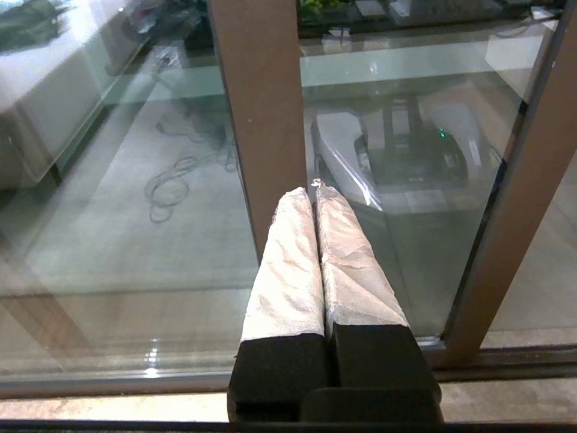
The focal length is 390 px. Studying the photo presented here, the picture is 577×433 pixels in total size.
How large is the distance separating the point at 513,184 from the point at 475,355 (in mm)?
626

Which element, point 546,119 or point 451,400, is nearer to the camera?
point 546,119

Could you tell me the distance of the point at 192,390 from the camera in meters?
1.060

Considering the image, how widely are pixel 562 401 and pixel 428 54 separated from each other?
3.168ft

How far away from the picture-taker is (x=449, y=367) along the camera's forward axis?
1050 millimetres

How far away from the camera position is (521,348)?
1068 millimetres

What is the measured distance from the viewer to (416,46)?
43.2 cm

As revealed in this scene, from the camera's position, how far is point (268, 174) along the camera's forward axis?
1.465ft

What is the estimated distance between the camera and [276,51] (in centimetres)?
34.4

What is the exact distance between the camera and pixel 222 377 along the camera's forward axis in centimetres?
103.2

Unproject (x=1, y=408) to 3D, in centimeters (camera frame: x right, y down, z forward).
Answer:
(-83.5, 55.9, 109.6)

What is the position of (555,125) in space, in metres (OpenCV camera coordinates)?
(0.329, -0.112, 0.494)

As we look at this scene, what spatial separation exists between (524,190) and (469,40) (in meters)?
0.261

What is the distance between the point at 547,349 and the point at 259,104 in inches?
43.42

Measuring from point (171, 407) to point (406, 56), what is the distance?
1.029 m

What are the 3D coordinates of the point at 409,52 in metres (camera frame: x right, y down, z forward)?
(0.133, -0.180, 0.437)

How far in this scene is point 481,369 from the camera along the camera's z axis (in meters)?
1.032

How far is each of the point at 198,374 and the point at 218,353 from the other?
9.0 cm

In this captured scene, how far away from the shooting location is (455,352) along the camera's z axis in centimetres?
99.9
